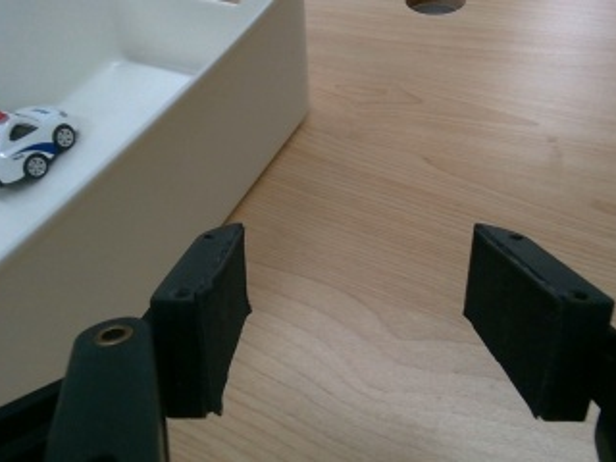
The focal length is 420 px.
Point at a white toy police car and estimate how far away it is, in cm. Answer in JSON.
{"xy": [16, 141], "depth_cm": 25.4}
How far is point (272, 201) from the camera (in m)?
0.239
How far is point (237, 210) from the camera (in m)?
0.237
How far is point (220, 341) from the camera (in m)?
0.078
